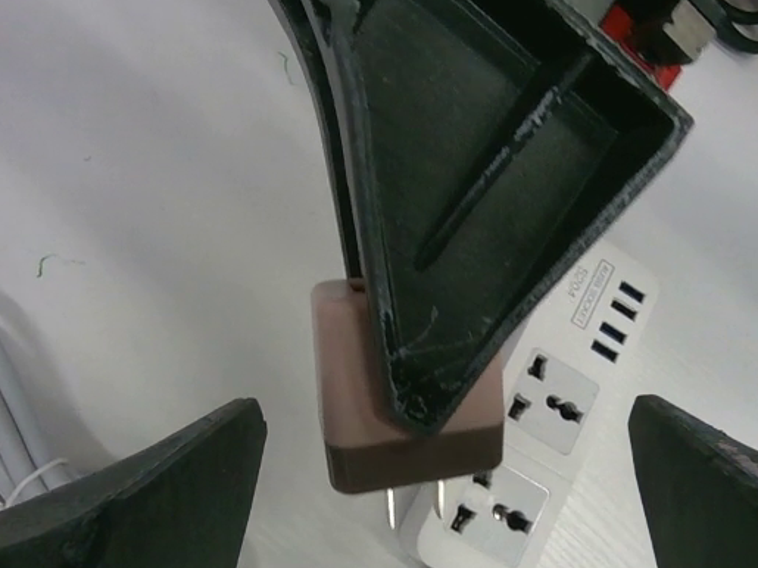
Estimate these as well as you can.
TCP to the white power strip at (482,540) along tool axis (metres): 0.012
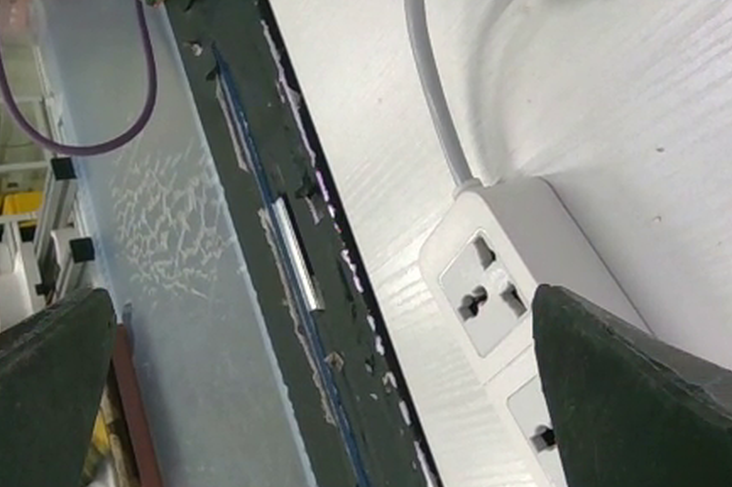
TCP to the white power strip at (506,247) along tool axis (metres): 0.059
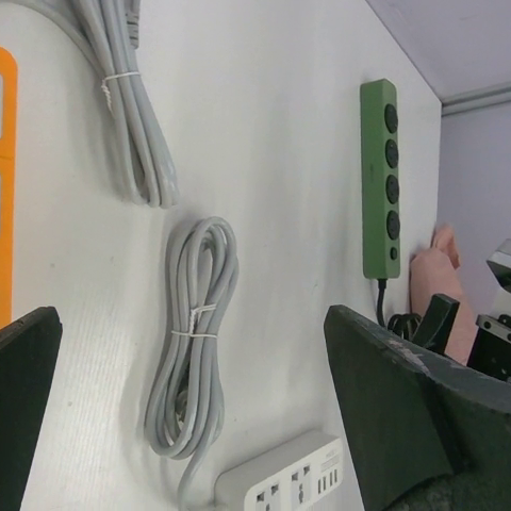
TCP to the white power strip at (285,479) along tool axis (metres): 0.021
